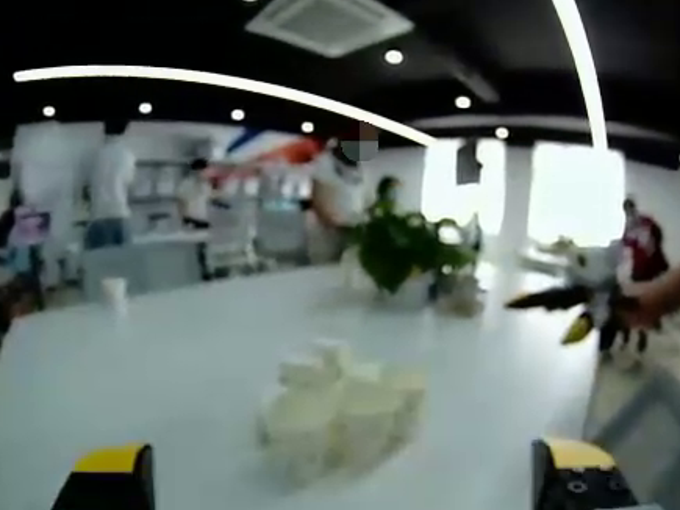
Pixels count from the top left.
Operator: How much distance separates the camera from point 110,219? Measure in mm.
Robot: about 1913 mm
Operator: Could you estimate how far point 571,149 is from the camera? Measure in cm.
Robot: about 431.4 cm
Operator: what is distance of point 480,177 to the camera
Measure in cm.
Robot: about 211.3 cm
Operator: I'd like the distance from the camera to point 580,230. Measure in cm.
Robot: about 429.2 cm
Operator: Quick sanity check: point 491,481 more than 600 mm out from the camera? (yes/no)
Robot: no
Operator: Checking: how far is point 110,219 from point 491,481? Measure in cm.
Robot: about 245.6 cm
